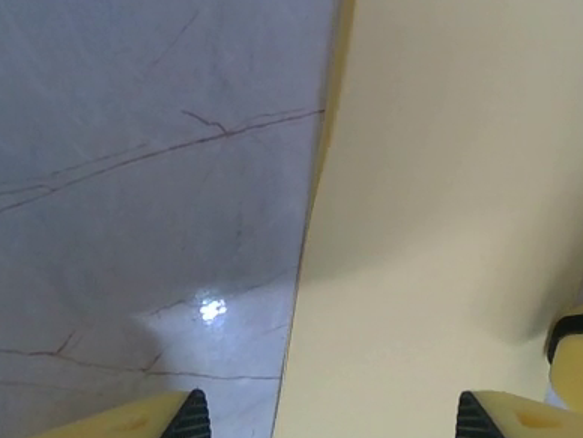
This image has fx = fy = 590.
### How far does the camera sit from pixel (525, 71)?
120 mm

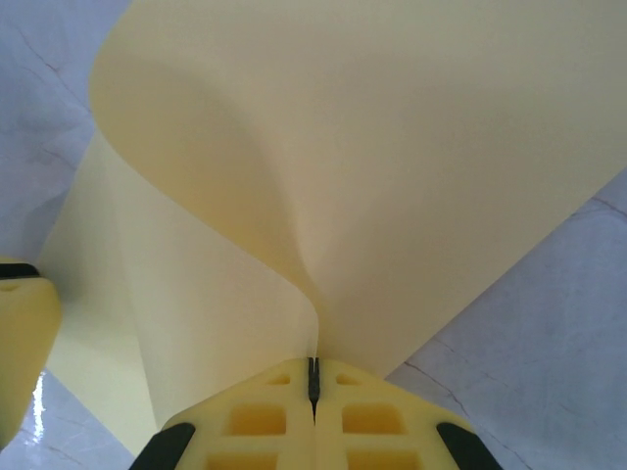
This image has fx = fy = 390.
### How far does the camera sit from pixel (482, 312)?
82 mm

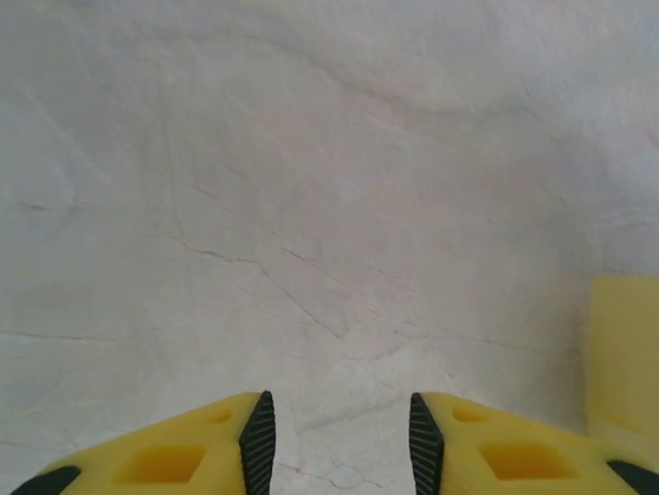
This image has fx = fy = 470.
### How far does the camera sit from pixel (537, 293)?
332 mm

